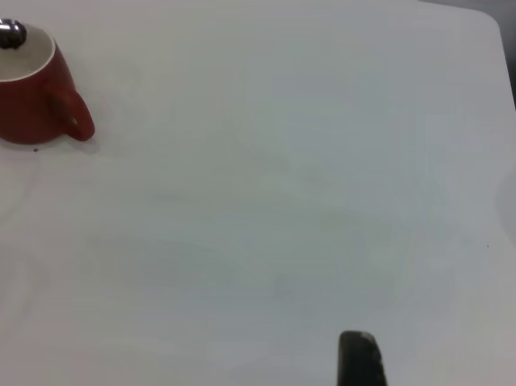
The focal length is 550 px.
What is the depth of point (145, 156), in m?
0.568
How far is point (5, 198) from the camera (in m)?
0.528
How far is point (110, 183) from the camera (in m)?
0.547
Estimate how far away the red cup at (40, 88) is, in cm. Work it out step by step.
True size ≈ 10.9 cm
Opposite edges: (40, 29), (40, 143)
Size in pixels = 143 − 29 = 114 px
Depth = focal length × true size ÷ size in pixels = 550 × 10.9 ÷ 114 = 52.6 cm
